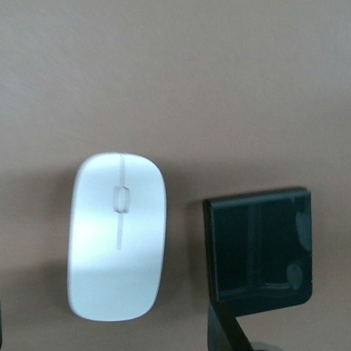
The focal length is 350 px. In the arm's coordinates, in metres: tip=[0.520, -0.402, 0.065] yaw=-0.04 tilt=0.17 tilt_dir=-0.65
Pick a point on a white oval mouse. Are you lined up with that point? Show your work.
White oval mouse: at (117, 238)
Where the gripper would land: (97, 260)
Error right in the picture ≈ 0.012 m
Error up in the picture ≈ 0.014 m
Picture right, in the arm's axes = (cos(yaw), sin(yaw)) = (cos(-0.04), sin(-0.04)) = (0.999, -0.040)
Picture up, in the arm's axes = (-sin(yaw), cos(yaw)) = (0.040, 0.999)
Move = error right × picture right + error up × picture up = 0.012 × (0.999, -0.040) + 0.014 × (0.040, 0.999) = (0.013, 0.014) m
Goal = tip + move = (0.520, -0.402) + (0.013, 0.014) = (0.533, -0.388) m
Distance to move = √(0.013² + 0.014²) = 0.019 m
Lined up (within 0.02 m)? 0.019 < 0.02, so yes
